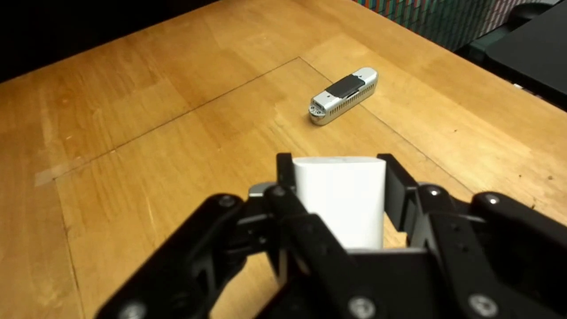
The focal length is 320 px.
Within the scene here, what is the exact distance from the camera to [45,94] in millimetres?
426

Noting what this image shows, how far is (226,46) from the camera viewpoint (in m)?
0.452

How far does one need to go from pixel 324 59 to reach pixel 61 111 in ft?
1.084

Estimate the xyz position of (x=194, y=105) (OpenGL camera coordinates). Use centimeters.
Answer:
(-10.6, 6.5, -38.0)

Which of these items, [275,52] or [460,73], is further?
[275,52]

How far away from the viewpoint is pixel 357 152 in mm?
309

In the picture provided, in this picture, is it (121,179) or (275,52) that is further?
(275,52)

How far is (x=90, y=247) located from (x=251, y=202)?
21.8cm

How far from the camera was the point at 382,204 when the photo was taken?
0.483ft

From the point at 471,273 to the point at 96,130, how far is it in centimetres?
39.4

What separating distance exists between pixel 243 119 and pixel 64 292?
21.9 centimetres

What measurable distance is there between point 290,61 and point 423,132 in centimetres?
19.0

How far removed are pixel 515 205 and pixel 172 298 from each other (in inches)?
4.80

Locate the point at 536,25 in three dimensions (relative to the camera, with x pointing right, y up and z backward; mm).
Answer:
(306, 166, -397)

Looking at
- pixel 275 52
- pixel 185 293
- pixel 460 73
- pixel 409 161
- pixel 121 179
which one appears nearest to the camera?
pixel 185 293

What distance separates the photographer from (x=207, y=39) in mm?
470

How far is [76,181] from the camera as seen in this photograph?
0.323 m

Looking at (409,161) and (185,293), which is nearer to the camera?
(185,293)

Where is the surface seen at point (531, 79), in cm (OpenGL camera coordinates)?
(26.0, 8.7, -34.3)

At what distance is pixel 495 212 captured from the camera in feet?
0.389

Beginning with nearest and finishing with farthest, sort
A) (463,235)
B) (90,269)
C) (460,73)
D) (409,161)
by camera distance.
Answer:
1. (463,235)
2. (90,269)
3. (409,161)
4. (460,73)

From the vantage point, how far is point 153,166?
32.5cm

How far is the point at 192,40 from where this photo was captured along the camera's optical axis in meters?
0.473
